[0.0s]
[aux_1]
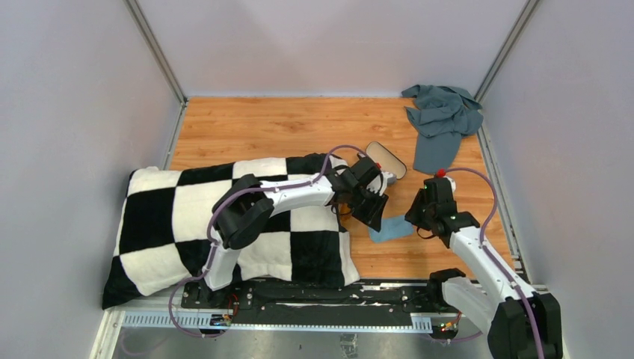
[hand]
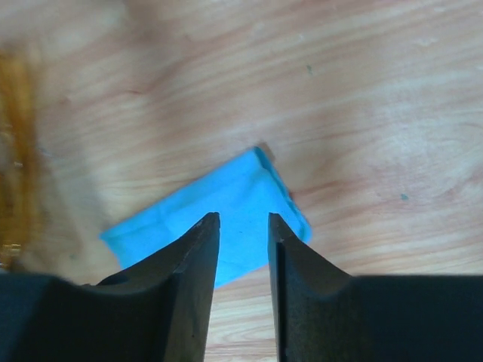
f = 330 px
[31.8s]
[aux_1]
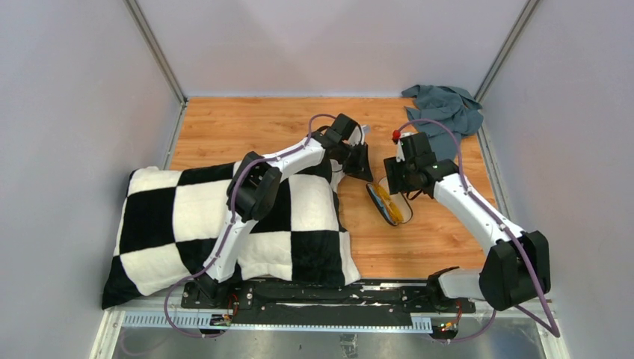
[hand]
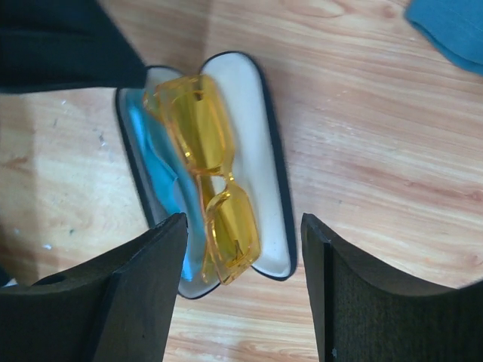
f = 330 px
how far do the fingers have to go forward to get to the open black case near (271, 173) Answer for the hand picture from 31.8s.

approx. 0.062 m

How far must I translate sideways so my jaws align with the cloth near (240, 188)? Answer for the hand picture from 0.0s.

left 0.003 m

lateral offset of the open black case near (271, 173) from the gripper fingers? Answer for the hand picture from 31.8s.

right 0.016 m

